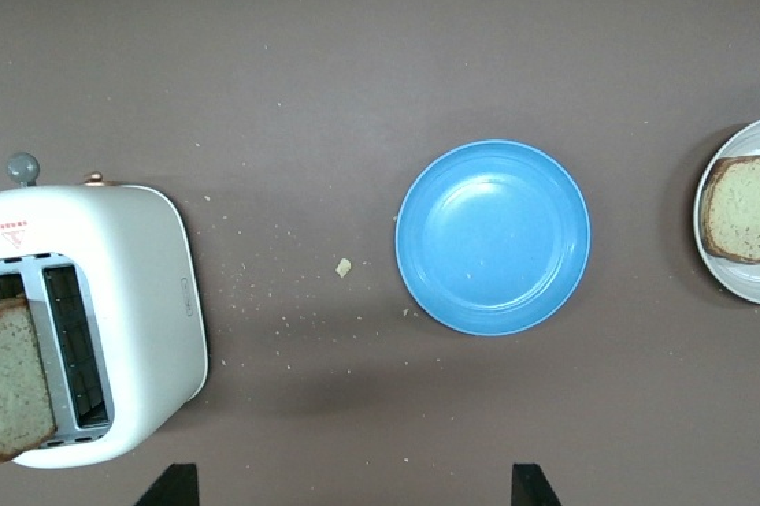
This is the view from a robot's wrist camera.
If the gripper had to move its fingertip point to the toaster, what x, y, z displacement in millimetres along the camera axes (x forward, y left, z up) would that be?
(230, 211, 79)
